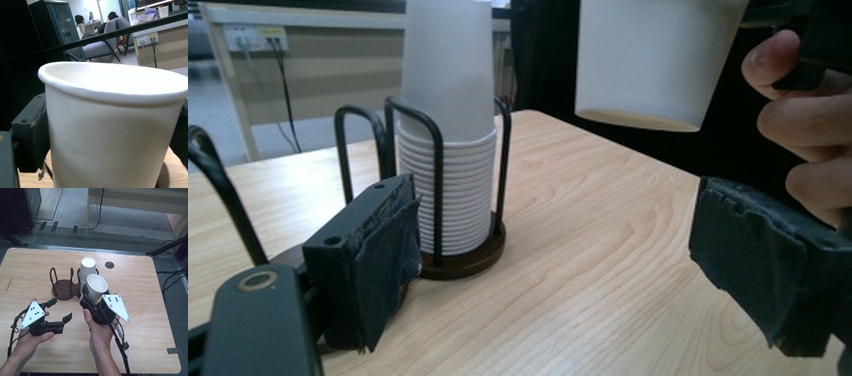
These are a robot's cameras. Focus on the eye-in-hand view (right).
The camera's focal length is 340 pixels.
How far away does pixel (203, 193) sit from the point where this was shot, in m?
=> Approx. 0.338m
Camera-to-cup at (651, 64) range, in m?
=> Approx. 0.129m
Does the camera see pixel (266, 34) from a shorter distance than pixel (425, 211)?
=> Nope
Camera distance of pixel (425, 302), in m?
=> Approx. 0.252m
